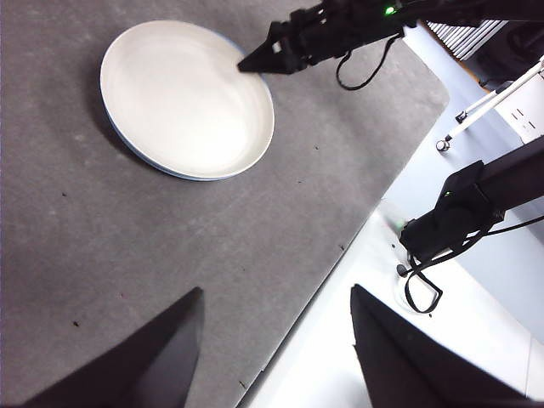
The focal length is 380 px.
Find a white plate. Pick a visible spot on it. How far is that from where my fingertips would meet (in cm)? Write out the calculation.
Where the fingertips would meet: pixel (281, 297), depth: about 12.3 cm
White plate: pixel (183, 98), depth: about 49.4 cm
Forward = object depth - fingertip depth = 49.4 - 12.3 = 37.1 cm
Right of the fingertips: about -12.3 cm
Down from the fingertips: about -16.6 cm
Straight-line distance = sqrt(forward^2 + right^2 + down^2) = sqrt(37.1^2 + (-12.3)^2 + (-16.6)^2) = 42.5 cm
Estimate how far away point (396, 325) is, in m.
0.093
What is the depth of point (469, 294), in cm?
60.8
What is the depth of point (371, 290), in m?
0.509
